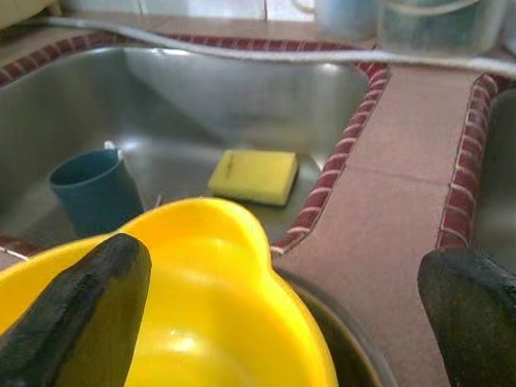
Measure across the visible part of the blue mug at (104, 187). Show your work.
Physical span ≈ 7.2 cm
Opposite edges: (64, 208), (130, 175)
Apparent span = √((130 - 64)² + (208 - 175)²) = 74 px
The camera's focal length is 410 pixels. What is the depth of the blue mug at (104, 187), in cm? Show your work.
Distance = focal length · physical span / apparent span = 410 · 7.2 / 74 = 39.9 cm
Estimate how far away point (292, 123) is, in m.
0.477
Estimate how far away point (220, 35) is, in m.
0.482
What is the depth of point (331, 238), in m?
0.214
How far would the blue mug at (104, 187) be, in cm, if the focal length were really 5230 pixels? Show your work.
Distance = focal length · physical span / apparent span = 5230 · 7.2 / 74 = 508.9 cm
